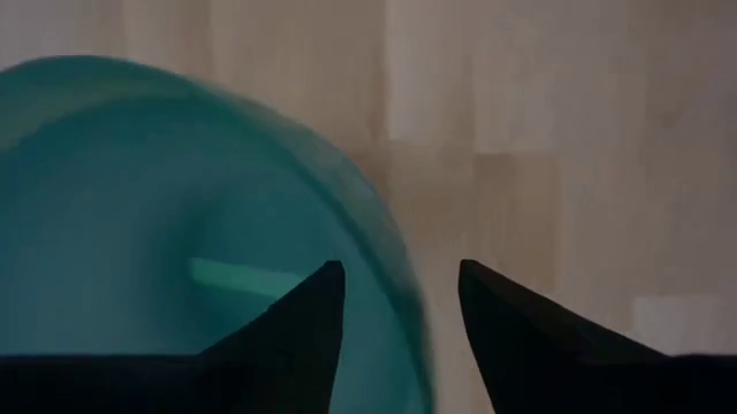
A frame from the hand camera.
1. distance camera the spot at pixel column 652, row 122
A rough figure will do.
19 cm
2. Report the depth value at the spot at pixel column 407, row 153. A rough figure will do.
19 cm
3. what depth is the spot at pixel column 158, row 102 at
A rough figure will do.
17 cm
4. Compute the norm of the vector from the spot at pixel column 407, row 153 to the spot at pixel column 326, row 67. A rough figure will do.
6 cm
